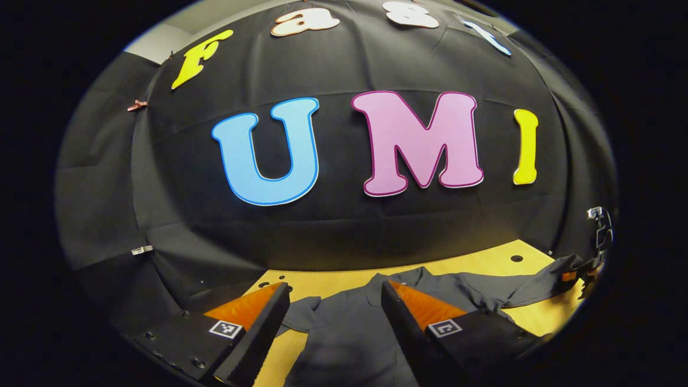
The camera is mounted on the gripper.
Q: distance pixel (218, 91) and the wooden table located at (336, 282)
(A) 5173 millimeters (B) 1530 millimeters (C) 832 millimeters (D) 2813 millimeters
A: (C)
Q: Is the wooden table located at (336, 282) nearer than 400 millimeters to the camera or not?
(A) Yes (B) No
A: (B)
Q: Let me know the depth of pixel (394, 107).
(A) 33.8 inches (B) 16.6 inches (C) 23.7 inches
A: (B)
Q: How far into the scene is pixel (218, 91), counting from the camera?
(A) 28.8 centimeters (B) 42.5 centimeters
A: (B)
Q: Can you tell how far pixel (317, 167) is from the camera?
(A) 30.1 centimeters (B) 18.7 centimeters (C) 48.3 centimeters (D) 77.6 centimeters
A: (C)
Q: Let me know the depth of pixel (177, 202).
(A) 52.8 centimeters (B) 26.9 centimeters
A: (A)
